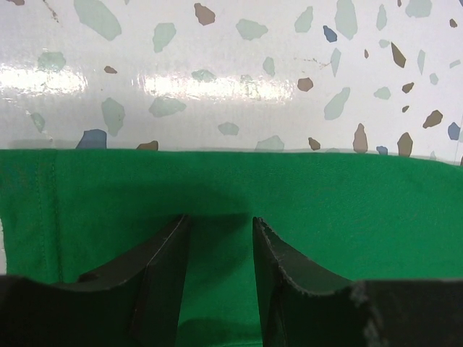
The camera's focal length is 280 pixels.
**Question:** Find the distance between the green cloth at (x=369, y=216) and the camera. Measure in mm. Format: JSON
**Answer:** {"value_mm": 188}

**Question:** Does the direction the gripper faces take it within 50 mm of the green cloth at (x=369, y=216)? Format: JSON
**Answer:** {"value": false}

